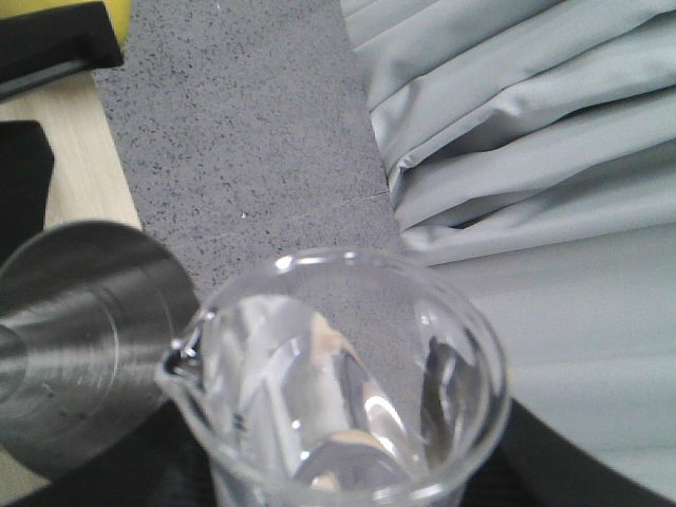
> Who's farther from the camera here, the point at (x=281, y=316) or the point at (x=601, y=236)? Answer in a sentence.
It's the point at (x=601, y=236).
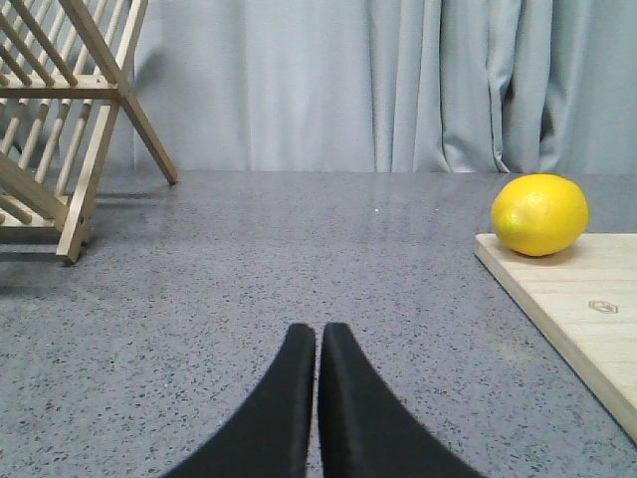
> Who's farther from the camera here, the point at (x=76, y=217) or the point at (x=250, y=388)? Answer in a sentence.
It's the point at (x=76, y=217).
